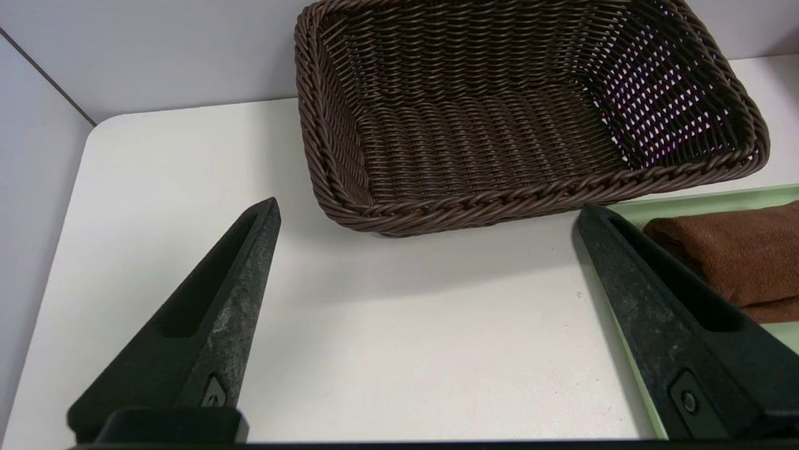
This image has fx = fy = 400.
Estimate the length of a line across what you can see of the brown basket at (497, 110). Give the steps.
Real size ~ 29.9 cm
Opposite edges: (301, 118), (761, 118)
Size in the image = 761 - 301 = 460 px
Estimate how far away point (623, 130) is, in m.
0.355
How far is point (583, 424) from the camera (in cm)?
26.7
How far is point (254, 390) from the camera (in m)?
0.276
